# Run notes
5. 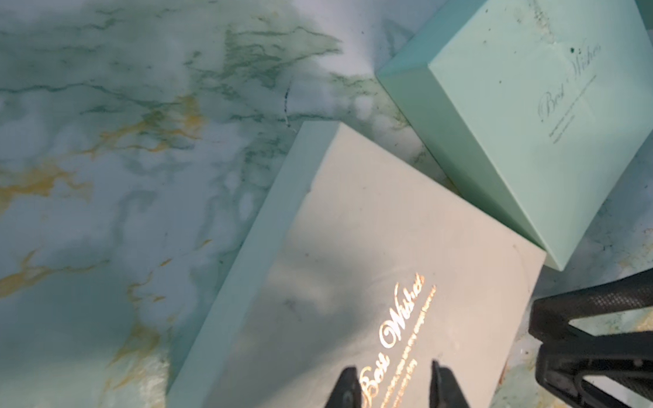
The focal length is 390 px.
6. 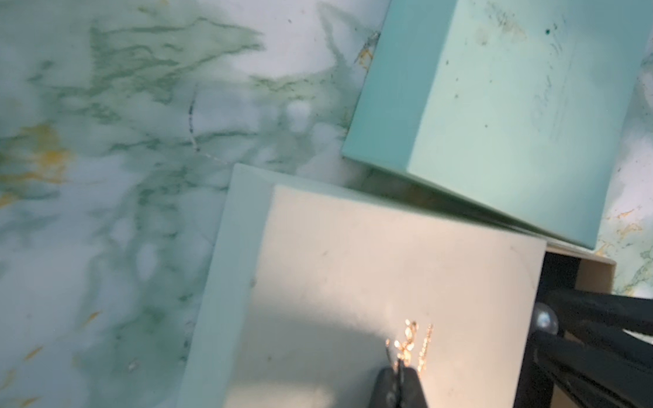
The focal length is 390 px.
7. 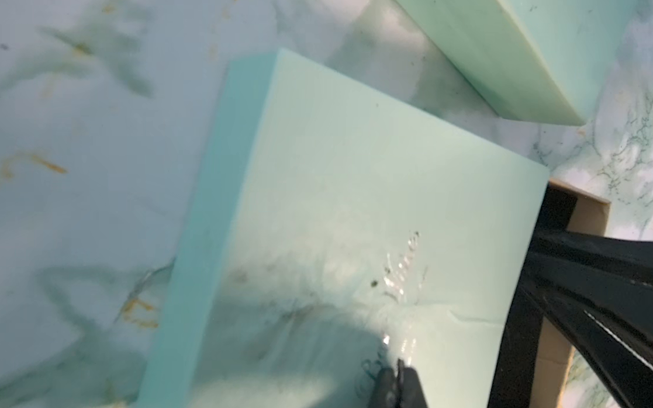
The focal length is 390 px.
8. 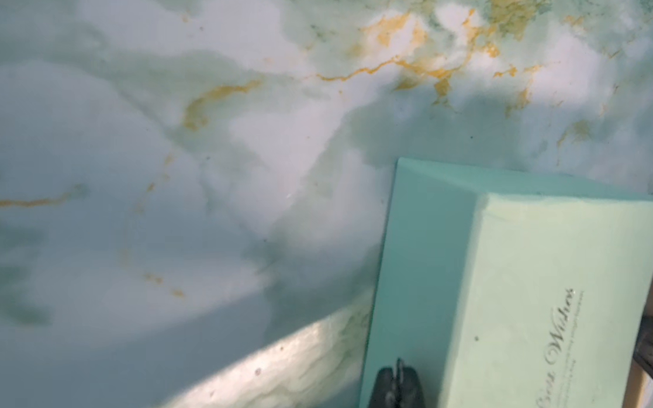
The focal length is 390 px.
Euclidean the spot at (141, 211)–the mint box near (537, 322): 0.100m
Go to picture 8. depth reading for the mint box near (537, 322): 0.101m
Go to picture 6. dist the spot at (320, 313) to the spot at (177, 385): 0.049m
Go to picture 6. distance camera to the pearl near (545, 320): 0.132m
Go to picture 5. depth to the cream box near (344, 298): 0.111m
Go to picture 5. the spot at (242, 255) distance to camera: 0.128m
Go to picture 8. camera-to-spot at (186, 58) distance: 0.086m
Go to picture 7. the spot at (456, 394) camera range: 0.116m
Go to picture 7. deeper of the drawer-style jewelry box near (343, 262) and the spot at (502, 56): the spot at (502, 56)
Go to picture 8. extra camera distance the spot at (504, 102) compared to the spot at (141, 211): 0.036m
